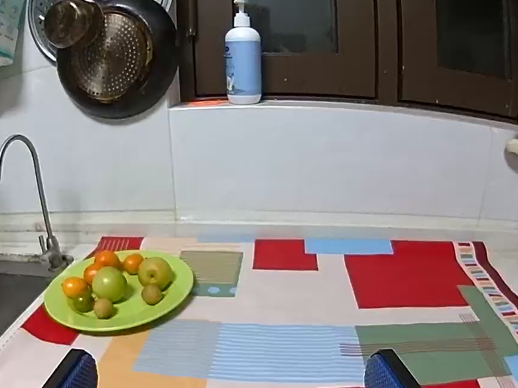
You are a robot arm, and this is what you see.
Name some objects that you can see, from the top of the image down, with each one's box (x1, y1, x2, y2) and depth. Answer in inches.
1. green plate: [44, 250, 194, 333], 18.7 in
2. green apple: [137, 257, 174, 290], 20.0 in
3. green apple: [92, 266, 127, 302], 18.8 in

